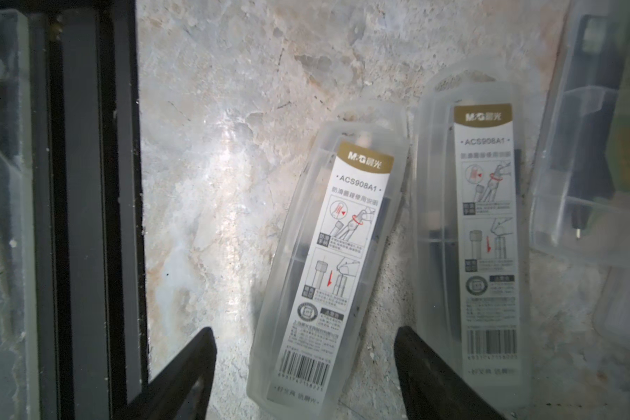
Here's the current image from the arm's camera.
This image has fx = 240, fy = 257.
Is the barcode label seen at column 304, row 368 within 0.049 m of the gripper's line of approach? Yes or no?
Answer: Yes.
